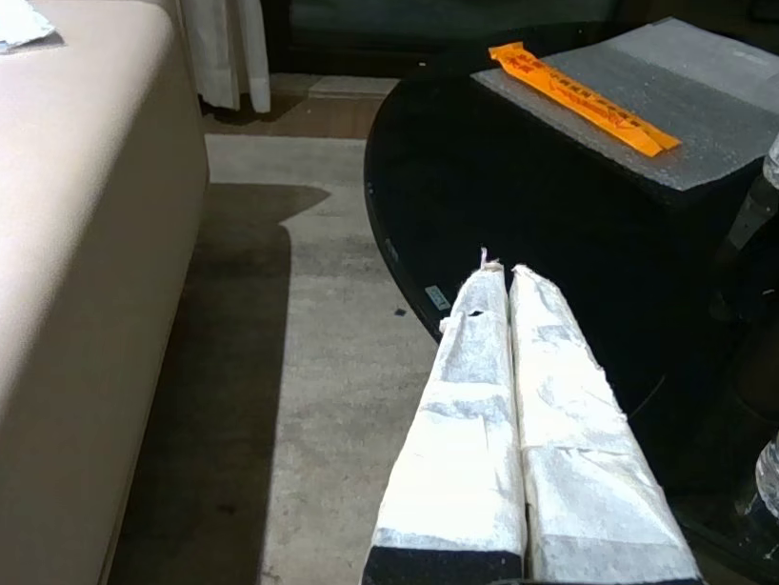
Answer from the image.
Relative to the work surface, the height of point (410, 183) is 0.000 m.
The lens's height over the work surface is 0.310 m.
